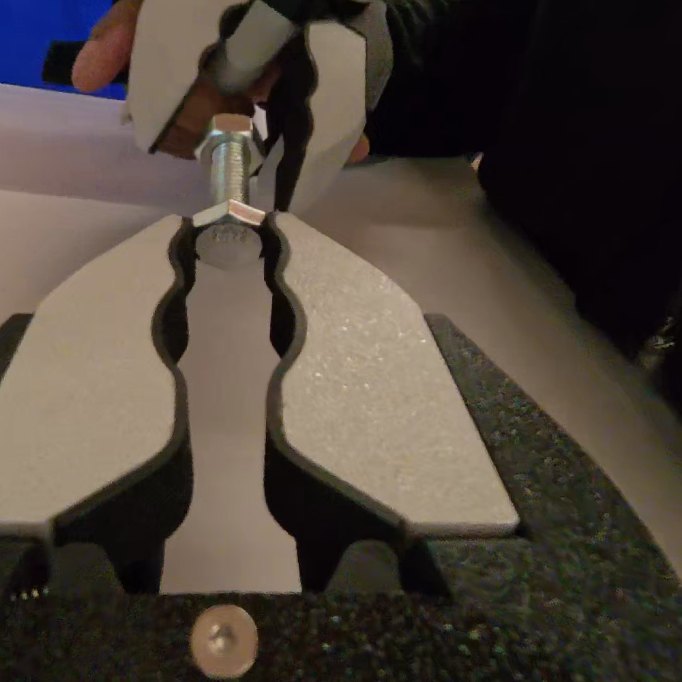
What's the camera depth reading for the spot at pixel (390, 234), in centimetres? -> 34.5
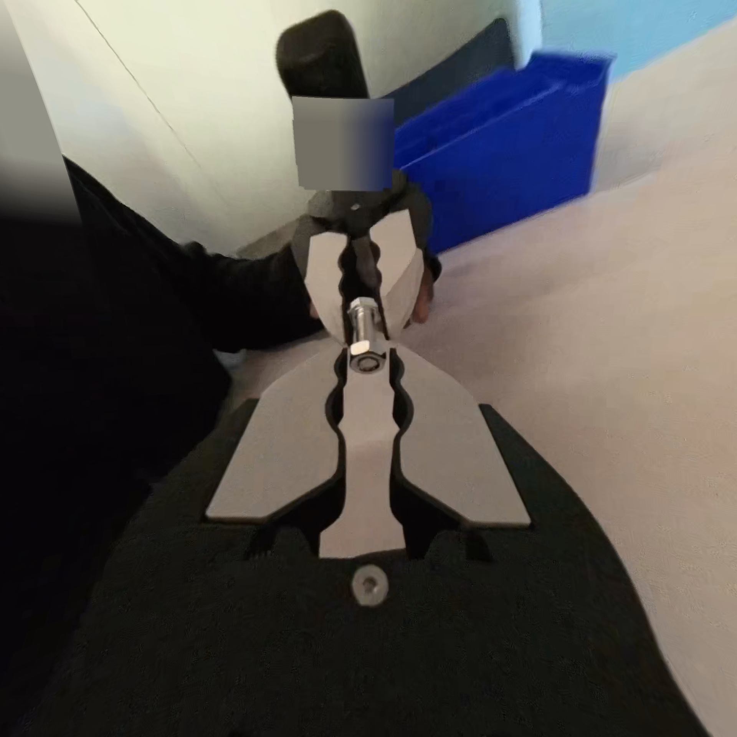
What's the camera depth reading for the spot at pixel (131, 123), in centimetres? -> 106.2
